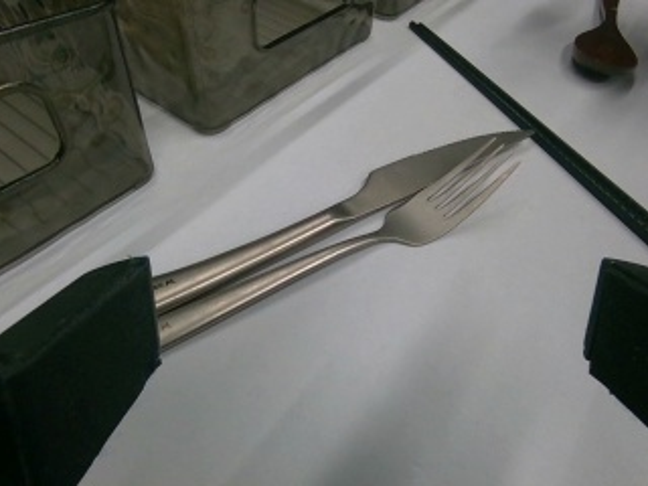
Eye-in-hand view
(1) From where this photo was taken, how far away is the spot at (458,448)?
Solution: roughly 13.8cm
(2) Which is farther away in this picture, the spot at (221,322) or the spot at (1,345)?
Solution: the spot at (221,322)
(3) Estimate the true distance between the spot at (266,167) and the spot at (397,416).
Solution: roughly 12.6cm
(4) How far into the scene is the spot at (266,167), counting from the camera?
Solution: roughly 21.0cm
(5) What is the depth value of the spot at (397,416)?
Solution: roughly 14.4cm
